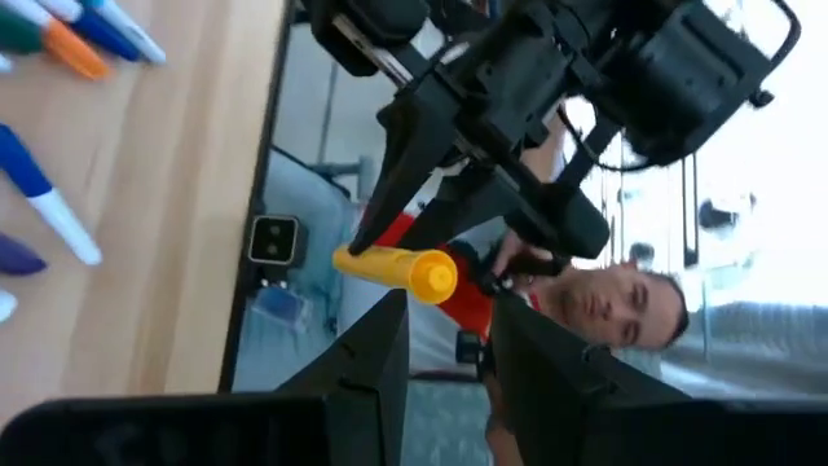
Is the blue marker at (18, 163) inside a full-height crop that spans from the image's right edge to the gripper?

No

Which direction, right or left, must x grow across the image so that the blue marker at (18, 163) gets a larger x than the yellow marker at (418, 271)?

Left

